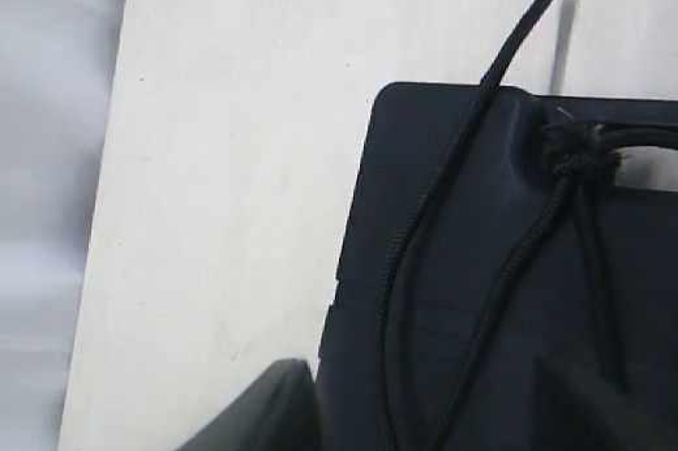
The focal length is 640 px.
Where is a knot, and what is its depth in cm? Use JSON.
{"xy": [571, 151], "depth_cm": 24.9}
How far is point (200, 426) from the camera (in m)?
0.403
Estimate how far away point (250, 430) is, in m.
0.088
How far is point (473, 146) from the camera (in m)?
0.270
